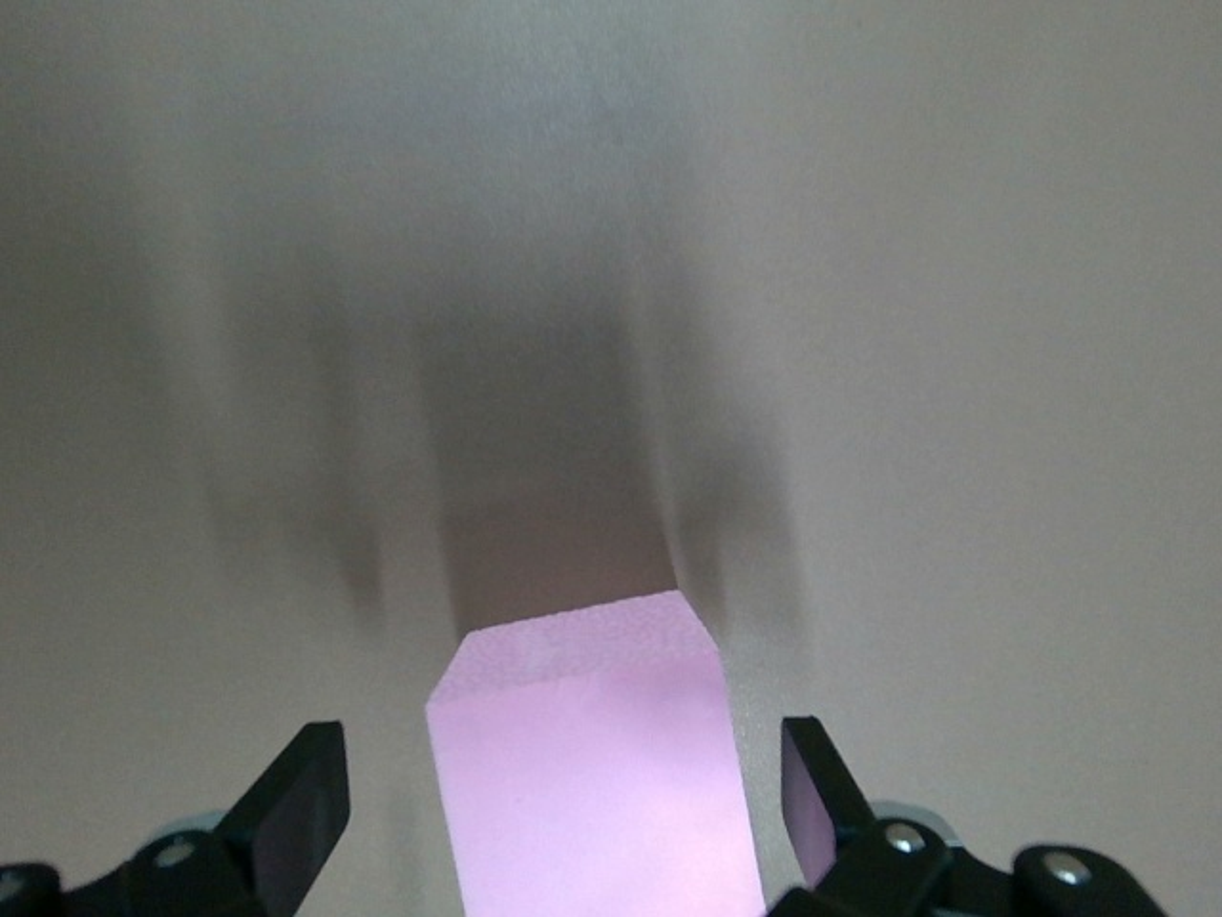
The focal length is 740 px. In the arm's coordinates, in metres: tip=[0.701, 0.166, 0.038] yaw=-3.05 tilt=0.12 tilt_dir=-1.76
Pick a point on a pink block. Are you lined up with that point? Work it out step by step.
Pink block: pixel (583, 765)
Going straight down, the gripper lands at: (566, 730)
Error right in the image: about 0.003 m
Error up in the image: about 0.001 m
Image right, in the arm's axes = (cos(yaw), sin(yaw)) = (cos(-3.05), sin(-3.05)) = (-0.996, -0.091)
Image up, in the arm's axes = (-sin(yaw), cos(yaw)) = (0.091, -0.996)
Move = error right * image right + error up * image up = 0.003 * (-0.996, -0.091) + 0.001 * (0.091, -0.996) = (-0.003, -0.001) m
Target = tip + move = (0.701, 0.166) + (-0.003, -0.001) = (0.698, 0.165) m
Length of the move = sqrt((-0.003)^2 + (-0.001)^2) = 0.003 m
Lined up (within 0.02 m)? 0.003 < 0.02, so yes
